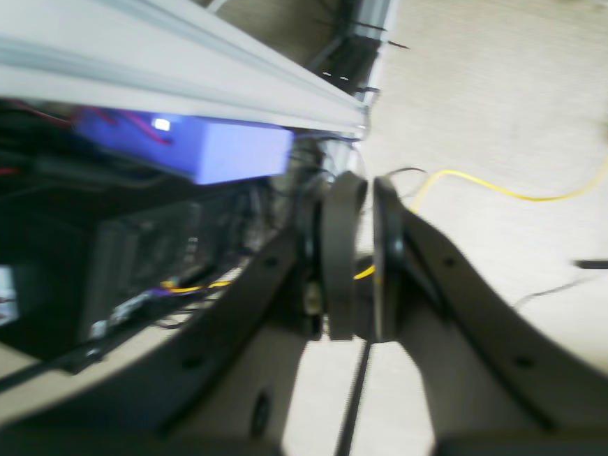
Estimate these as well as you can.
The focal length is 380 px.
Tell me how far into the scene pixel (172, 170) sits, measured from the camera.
about 24.1 centimeters
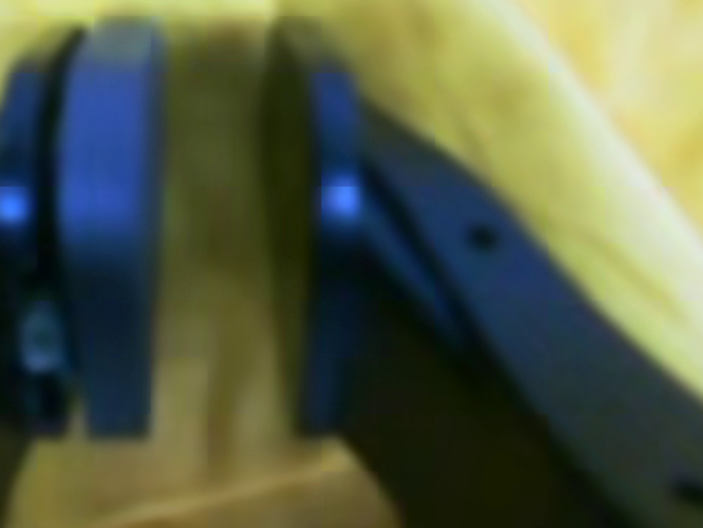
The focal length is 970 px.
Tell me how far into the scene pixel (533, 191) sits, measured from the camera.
about 14.8 centimeters
